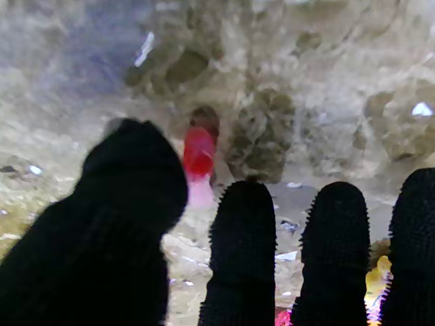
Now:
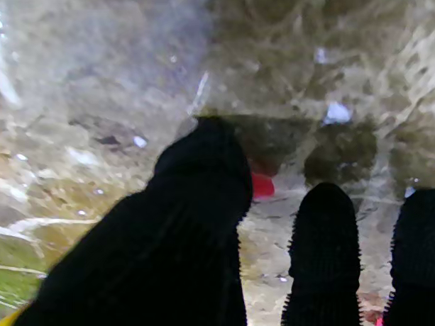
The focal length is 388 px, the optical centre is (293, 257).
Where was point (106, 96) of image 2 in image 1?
[1, 135]
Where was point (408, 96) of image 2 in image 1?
[244, 137]
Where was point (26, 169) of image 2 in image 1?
out of view
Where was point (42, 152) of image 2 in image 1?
out of view
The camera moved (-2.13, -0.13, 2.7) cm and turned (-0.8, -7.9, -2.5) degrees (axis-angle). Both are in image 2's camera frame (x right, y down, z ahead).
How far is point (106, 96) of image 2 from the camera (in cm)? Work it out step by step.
Same point in image 1: (1, 135)
Lens distortion: small
With the camera's turn undone = (1, 135) rotated by (0.8, 7.9, 2.5) degrees = (81, 129)
Parallax in y = 129 − 96 = 33 px
Pixels from centre = 129 − 257 = -128 px
Depth = (focal length × move down − pixels from centre × move ahead) ÷ parallax = (388 × (-0.13) − (-128) × 2.7) ÷ 33 = (-50.44 − (-345.6)) ÷ 33 = 295.16 ÷ 33 = 8.9 cm
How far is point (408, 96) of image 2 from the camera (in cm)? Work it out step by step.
Same point in image 1: (244, 137)
Lens distortion: small
With the camera's turn undone = (244, 137) rotated by (0.8, 7.9, 2.5) degrees = (303, 131)
Parallax in x = 303 − 408 = -105 px
Pixels from centre = 303 − 293 = 10 px
Depth = (focal length × move right − pixels from centre × move ahead) ÷ parallax = (388 × (-2.13) − 10 × 2.7) ÷ (-105) = (-826.44 − 27) ÷ (-105) = -853.44 ÷ (-105) = 8.1 cm
